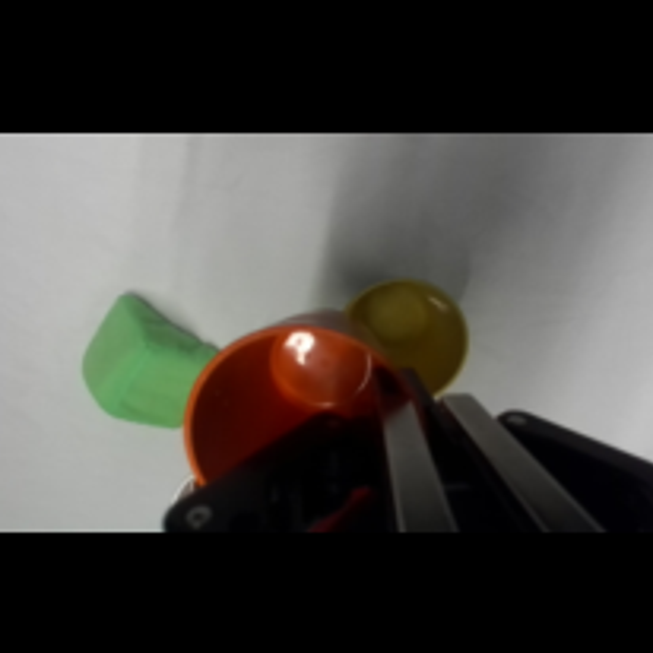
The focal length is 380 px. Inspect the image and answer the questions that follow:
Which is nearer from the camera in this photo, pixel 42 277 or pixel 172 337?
pixel 172 337

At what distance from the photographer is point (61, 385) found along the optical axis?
0.345 metres

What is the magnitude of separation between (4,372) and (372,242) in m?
0.351

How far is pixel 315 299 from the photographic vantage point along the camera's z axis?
12.19 inches

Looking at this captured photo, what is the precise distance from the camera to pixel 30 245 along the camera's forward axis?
1.055 feet

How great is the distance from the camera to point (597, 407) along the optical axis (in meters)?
0.306

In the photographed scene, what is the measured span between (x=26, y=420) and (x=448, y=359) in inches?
15.08

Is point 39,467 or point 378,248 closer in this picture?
point 378,248

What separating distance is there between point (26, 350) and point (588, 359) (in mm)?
474

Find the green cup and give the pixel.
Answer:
(141, 362)

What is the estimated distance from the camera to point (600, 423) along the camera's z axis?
308mm

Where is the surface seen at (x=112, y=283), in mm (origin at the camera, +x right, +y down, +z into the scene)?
(-180, -36, 322)

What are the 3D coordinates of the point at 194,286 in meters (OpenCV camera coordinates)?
(-0.109, -0.033, 0.316)

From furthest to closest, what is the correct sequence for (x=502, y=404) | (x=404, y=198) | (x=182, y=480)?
(x=182, y=480) → (x=502, y=404) → (x=404, y=198)

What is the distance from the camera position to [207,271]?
12.31 inches

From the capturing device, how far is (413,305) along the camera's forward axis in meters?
0.298

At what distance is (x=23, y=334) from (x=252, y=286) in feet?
0.704

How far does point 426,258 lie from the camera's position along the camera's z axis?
0.972ft
